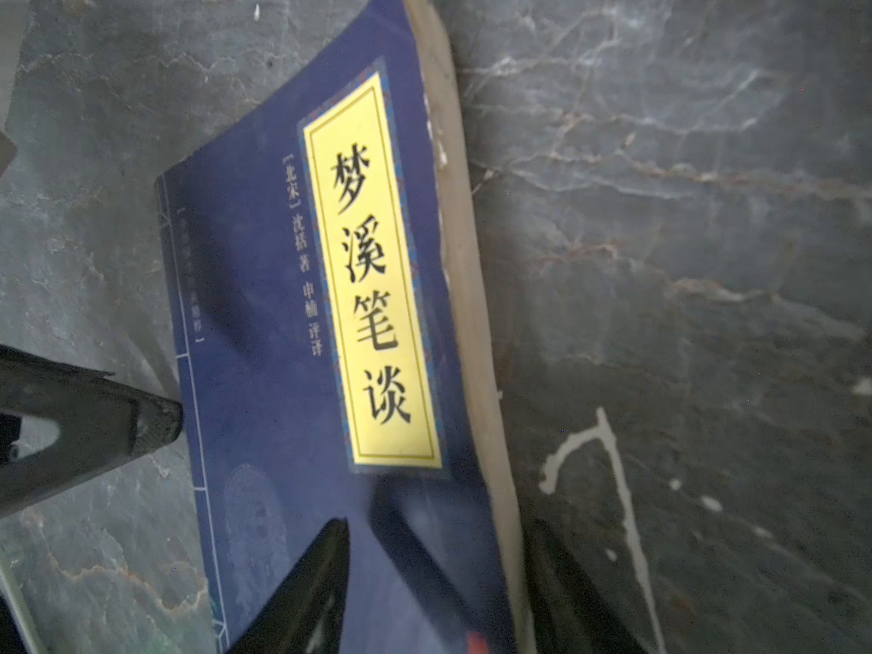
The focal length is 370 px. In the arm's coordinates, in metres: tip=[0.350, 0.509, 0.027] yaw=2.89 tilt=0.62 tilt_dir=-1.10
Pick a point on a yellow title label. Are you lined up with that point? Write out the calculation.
Yellow title label: at (374, 289)
Where the gripper would land if it went straight down: (432, 538)
Offset right in the picture ≈ -0.013 m
Offset up in the picture ≈ 0.061 m
Picture right, in the arm's axes = (cos(yaw), sin(yaw)) = (cos(2.89), sin(2.89)) = (-0.969, 0.249)
Picture up, in the arm's axes = (-sin(yaw), cos(yaw)) = (-0.249, -0.969)
Move = offset right × picture right + offset up × picture up = -0.013 × (-0.969, 0.249) + 0.061 × (-0.249, -0.969) = (-0.003, -0.062) m
Target = tip + move = (0.350, 0.509) + (-0.003, -0.062) = (0.347, 0.447) m
Length of the move = √((-0.003)² + (-0.062)²) = 0.062 m
Lined up (within 0.02 m)? 0.062 ≥ 0.02, so no
